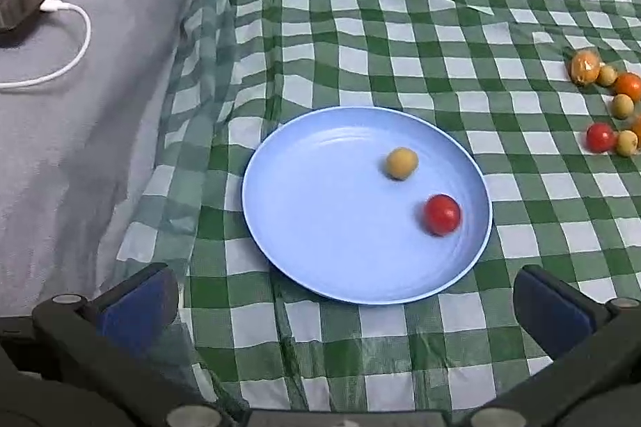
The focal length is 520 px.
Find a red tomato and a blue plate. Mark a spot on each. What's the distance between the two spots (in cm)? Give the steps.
Red tomato: at (442, 211), depth ~ 40.4 cm
Blue plate: at (326, 214), depth ~ 41.3 cm
Difference in the image plane ~ 9.2 cm
Depth difference = 41.3 - 40.4 = 0.9 cm
Distance = sqrt(difference in the image plane**2 + depth difference**2) = sqrt(9.2**2 + 0.9**2) = 9.2 cm
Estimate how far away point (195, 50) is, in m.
0.519
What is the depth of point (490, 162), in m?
0.473
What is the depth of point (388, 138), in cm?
47.1
